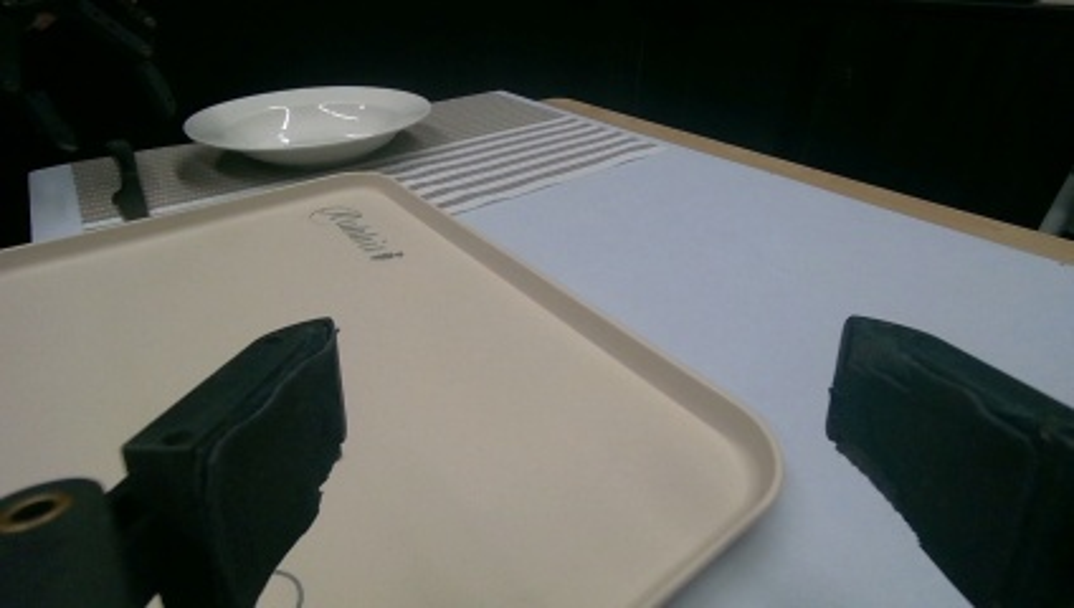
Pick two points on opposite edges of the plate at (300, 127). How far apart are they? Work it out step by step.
Real span ~ 19.2 cm
Opposite edges: (192, 138), (424, 117)
Apparent span = sqrt((424 - 192)**2 + (138 - 117)**2) = 233 px
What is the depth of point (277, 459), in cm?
7.0
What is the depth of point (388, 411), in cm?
23.2
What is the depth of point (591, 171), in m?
0.47
